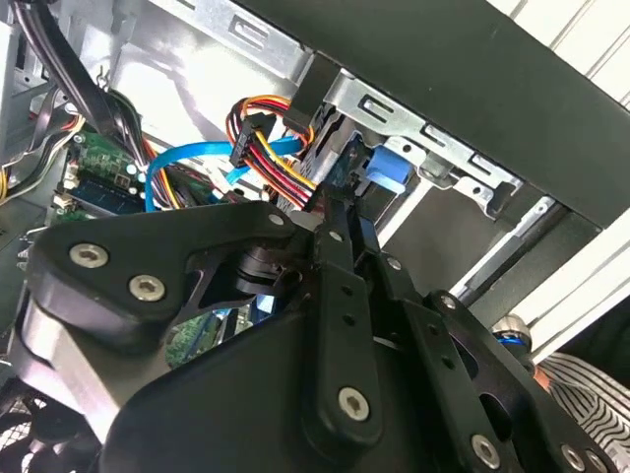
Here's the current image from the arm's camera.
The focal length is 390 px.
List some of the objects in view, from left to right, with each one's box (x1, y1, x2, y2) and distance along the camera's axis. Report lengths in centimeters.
1. black computer fan: [0, 378, 99, 473], 32.0 cm
2. black cable bundle: [7, 131, 69, 197], 29.8 cm
3. black cable bundle: [11, 0, 117, 137], 15.2 cm
4. green circuit board: [52, 209, 94, 224], 32.6 cm
5. green circuit board: [77, 133, 139, 189], 30.1 cm
6. black cable bundle: [109, 90, 172, 208], 22.9 cm
7. green circuit board: [165, 314, 219, 368], 39.1 cm
8. multicolored power cable: [226, 95, 316, 209], 15.9 cm
9. blue plastic latch: [366, 146, 412, 194], 15.5 cm

